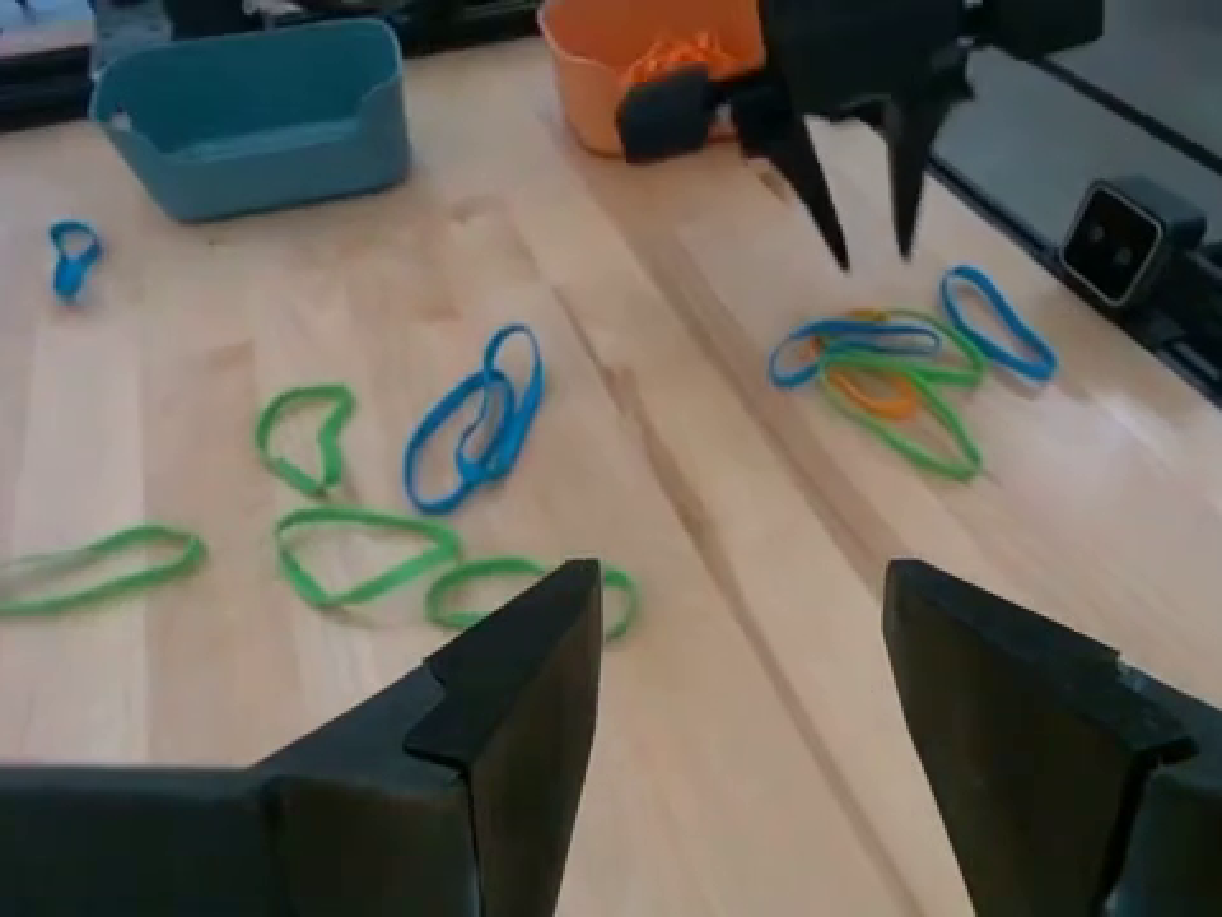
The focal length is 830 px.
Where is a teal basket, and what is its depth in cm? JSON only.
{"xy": [250, 118], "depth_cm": 49.2}
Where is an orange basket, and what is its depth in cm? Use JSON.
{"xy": [619, 39], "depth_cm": 52.0}
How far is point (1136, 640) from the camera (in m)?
0.272
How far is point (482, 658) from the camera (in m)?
0.076
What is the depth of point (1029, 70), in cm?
245.2
